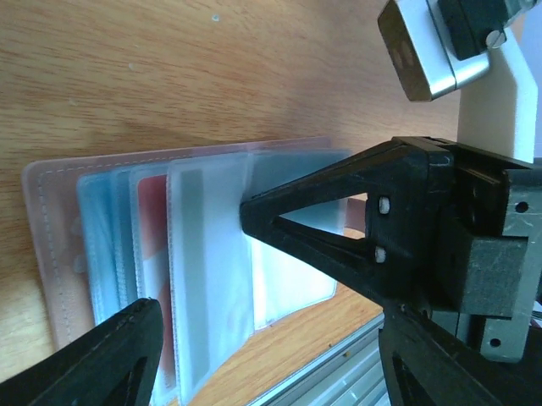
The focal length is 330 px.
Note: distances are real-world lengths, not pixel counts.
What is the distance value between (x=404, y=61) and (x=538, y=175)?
0.06 m

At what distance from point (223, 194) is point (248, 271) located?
44 mm

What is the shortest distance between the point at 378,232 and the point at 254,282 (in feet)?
0.23

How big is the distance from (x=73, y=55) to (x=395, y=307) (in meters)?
0.12

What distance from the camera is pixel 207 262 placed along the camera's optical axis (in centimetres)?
13.2

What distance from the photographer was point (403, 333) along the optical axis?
0.08 metres

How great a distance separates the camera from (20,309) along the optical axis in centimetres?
10.4

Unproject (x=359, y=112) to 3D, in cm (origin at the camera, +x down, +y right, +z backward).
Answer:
(-6.1, 6.3, -22.9)

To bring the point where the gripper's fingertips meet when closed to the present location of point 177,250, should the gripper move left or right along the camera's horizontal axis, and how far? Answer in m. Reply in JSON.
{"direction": "left", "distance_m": 0.032}

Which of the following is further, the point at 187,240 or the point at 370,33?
the point at 370,33

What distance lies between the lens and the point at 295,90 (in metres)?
0.18

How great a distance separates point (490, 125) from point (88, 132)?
5.65 inches

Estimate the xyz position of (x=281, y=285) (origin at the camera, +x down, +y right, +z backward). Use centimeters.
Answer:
(4.6, 0.7, -18.0)

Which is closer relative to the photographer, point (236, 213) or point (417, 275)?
point (417, 275)

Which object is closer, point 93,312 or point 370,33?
point 93,312

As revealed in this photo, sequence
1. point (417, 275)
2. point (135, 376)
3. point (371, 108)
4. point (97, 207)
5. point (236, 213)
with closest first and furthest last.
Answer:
point (135, 376) < point (97, 207) < point (417, 275) < point (236, 213) < point (371, 108)

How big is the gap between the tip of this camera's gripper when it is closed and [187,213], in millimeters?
48

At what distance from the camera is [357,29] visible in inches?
8.31

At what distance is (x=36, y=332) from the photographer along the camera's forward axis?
108 millimetres

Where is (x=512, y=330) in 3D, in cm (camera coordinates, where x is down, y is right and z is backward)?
(4.0, 7.6, -10.2)

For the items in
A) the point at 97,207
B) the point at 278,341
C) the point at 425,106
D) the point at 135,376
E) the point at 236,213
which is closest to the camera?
the point at 135,376

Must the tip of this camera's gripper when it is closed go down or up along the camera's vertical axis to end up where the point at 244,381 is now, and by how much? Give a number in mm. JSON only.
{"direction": "down", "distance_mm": 70}

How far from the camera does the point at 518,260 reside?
9.5 centimetres

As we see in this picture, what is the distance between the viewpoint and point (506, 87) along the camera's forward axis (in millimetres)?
113

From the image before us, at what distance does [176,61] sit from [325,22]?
0.10 meters

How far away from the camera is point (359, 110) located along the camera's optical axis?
0.23 m

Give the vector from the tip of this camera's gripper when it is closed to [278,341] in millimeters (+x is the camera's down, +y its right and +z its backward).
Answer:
(54, 6, -111)
